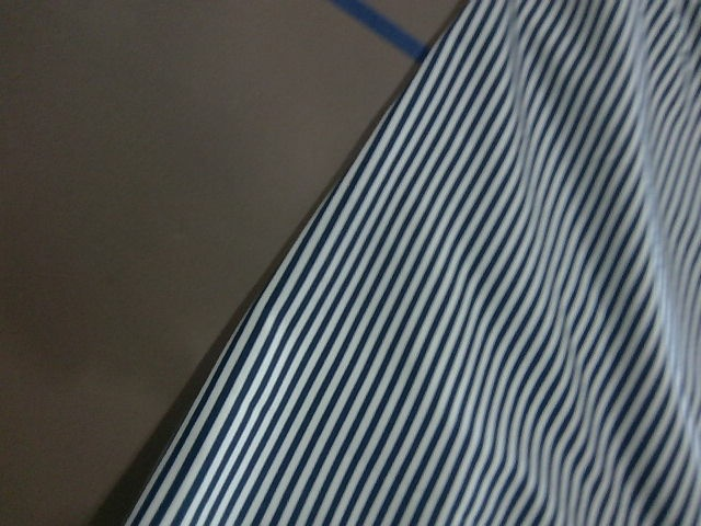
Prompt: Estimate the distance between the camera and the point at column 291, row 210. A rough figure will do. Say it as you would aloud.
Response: Two hundred twenty-two millimetres.

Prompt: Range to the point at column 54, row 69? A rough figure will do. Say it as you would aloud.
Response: Two hundred four millimetres.

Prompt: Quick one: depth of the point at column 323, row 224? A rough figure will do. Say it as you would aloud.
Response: Two hundred twenty-three millimetres.

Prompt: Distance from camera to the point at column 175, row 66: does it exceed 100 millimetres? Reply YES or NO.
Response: YES.

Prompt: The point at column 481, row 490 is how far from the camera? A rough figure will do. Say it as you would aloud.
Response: Two hundred thirty-five millimetres.

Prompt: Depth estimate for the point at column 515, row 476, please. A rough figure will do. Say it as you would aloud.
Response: Two hundred forty millimetres.

